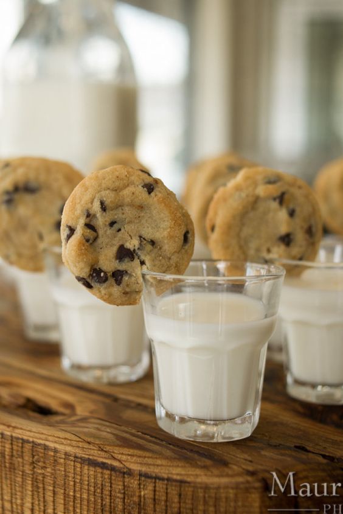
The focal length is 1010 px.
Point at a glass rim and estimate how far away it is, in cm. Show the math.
Location: (202, 278)
Endpoints: (143, 275), (284, 270)
Apparent span = √((284 - 143)² + (275 - 270)²) = 141 px
True span ≈ 5.5 cm
Depth = focal length × true span / apparent span = 1010 × 5.5 / 141 = 39.4 cm
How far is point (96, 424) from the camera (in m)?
0.420
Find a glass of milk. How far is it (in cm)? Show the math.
Location: (211, 345)
Endpoints: (201, 440), (219, 261)
Apparent span = √((219 - 201)² + (440 - 261)²) = 180 px
True span ≈ 7.2 cm
Depth = focal length × true span / apparent span = 1010 × 7.2 / 180 = 40.4 cm
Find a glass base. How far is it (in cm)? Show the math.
Location: (207, 427)
Endpoints: (158, 423), (253, 429)
Apparent span = √((253 - 158)² + (429 - 423)²) = 95 px
True span ≈ 3.8 cm
Depth = focal length × true span / apparent span = 1010 × 3.8 / 95 = 40.4 cm
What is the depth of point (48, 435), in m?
0.403
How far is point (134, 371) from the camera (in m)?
0.489
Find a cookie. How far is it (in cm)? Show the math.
Location: (124, 232)
Endpoints: (79, 281), (165, 187)
Apparent span = √((165 - 79)² + (281 - 187)²) = 127 px
True span ≈ 5.0 cm
Depth = focal length × true span / apparent span = 1010 × 5.0 / 127 = 39.8 cm
